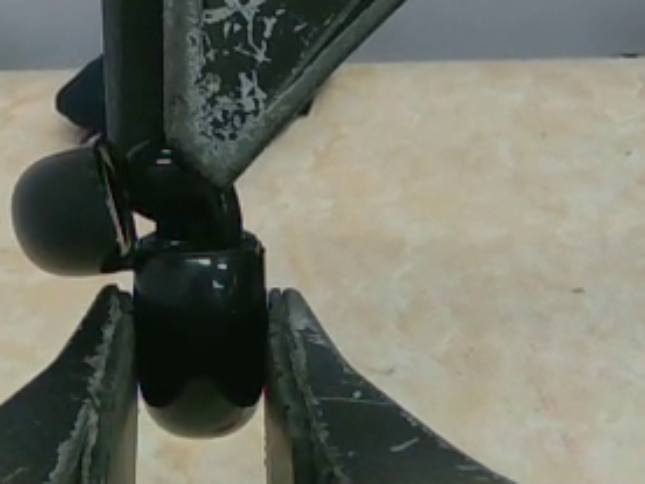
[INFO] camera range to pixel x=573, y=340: 50 cm
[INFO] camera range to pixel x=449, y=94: 72 cm
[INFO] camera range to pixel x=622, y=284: 53 cm
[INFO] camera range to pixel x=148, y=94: 14 cm
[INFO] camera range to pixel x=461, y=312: 52 cm
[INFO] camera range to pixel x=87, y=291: 56 cm
